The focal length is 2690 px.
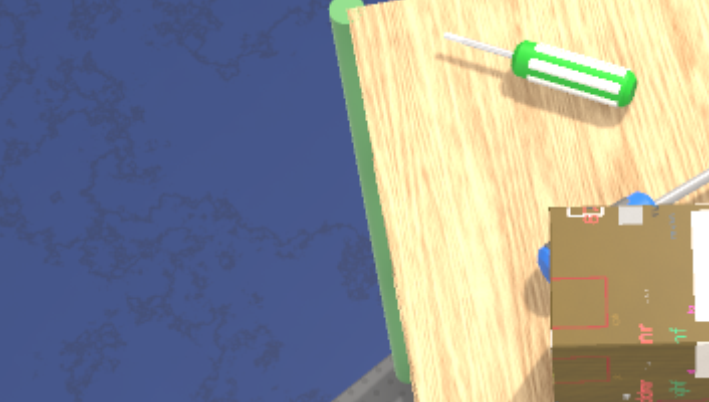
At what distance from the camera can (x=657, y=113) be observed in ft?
4.31

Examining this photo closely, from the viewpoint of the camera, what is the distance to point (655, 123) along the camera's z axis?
1310mm

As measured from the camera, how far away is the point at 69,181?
8.265ft

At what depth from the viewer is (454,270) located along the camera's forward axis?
128.0 cm

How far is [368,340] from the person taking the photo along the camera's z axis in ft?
7.90

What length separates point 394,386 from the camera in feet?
5.62
